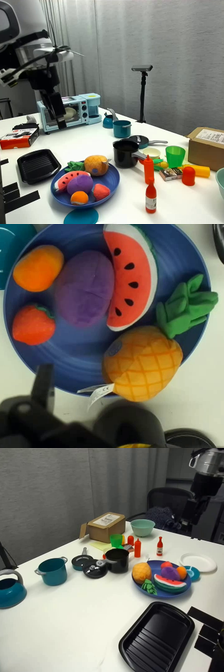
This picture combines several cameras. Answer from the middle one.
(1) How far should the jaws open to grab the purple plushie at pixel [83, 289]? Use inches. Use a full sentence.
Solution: A grasp on the purple plushie at pixel [83, 289] requires a jaw opening of about 2.5 inches.
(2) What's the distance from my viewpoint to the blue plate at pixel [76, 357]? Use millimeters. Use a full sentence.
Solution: The estimated depth of the blue plate at pixel [76, 357] from the camera is 467 millimeters.
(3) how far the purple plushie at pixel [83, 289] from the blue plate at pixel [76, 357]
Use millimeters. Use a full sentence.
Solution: The distance separating the purple plushie at pixel [83, 289] and the blue plate at pixel [76, 357] is roughly 139 millimeters.
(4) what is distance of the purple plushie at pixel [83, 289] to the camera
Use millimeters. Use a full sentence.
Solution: The estimated depth of the purple plushie at pixel [83, 289] from the camera is 354 millimeters.
